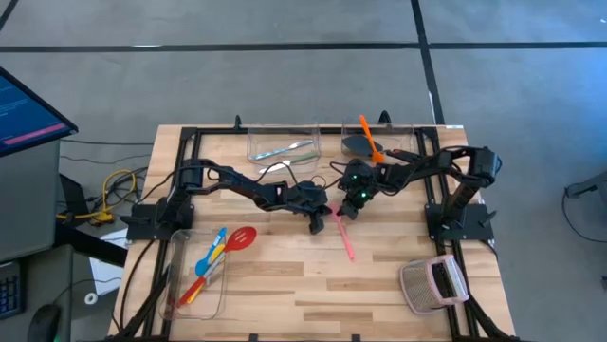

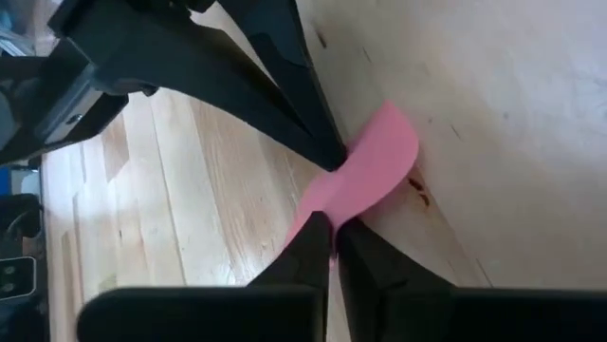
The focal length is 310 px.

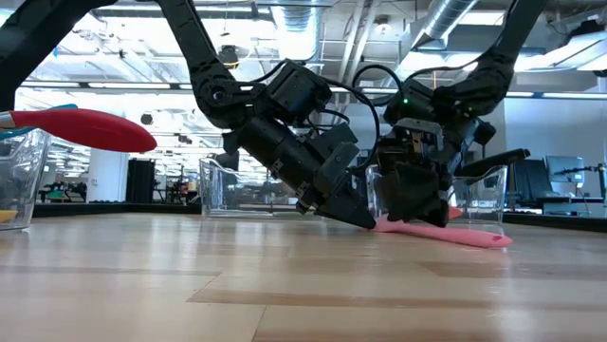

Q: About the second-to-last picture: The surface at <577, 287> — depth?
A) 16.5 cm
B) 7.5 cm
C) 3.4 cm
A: B
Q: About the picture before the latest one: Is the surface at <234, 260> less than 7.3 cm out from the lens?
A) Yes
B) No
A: B
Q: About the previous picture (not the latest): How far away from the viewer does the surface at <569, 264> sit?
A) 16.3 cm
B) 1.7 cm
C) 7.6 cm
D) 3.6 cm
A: C
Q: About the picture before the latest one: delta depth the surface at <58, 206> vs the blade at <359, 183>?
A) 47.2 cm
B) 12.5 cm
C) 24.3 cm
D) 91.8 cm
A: C
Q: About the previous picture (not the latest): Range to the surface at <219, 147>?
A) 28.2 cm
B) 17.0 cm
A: B
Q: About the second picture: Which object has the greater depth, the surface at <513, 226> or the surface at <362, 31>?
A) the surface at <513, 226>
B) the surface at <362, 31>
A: B
